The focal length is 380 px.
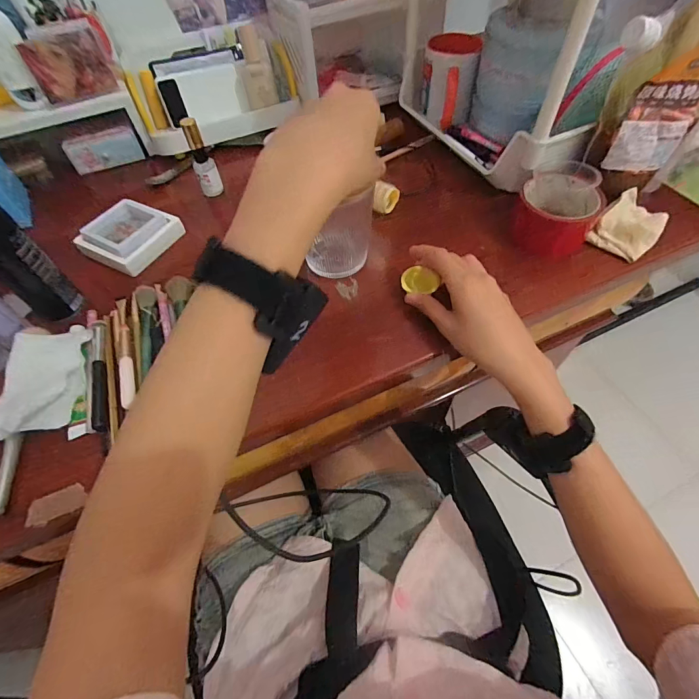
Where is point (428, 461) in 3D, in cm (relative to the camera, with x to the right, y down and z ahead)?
(13.4, 19.1, 64.0)

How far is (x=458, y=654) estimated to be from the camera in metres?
0.319

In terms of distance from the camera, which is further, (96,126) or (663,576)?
(96,126)

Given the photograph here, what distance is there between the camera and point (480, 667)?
0.310 metres

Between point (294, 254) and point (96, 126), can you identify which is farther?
point (96, 126)

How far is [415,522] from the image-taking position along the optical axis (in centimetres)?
46.7

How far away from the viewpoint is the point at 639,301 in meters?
1.318

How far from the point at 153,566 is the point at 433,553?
333mm

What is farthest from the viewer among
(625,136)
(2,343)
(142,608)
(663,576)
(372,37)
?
(372,37)

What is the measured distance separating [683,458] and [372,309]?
117.9 cm

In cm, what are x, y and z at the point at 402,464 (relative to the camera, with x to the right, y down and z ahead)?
(7.5, 16.4, 53.8)

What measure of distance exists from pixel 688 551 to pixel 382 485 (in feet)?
3.676

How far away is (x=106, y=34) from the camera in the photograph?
49.4 cm

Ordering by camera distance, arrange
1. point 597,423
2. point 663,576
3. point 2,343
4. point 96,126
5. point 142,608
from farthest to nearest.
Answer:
point 597,423 > point 96,126 > point 2,343 > point 663,576 > point 142,608

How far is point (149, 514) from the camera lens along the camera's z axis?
178 mm

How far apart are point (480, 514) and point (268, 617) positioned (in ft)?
1.177

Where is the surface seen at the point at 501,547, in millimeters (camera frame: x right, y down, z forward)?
(230, 300, 571)

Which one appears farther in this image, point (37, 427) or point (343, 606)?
point (343, 606)

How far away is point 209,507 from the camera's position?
0.203m

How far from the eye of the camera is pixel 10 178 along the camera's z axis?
1.570 ft

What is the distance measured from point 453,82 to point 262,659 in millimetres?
713

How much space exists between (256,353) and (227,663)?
1.171ft

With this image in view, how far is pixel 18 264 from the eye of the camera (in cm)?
34.6
